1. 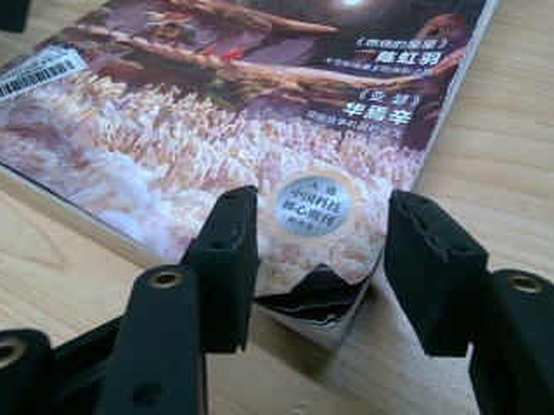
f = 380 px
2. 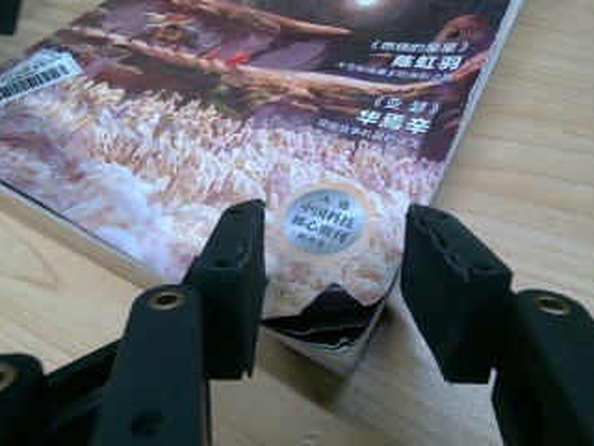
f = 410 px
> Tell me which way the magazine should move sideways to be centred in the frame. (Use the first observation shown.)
right
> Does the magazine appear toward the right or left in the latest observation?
left
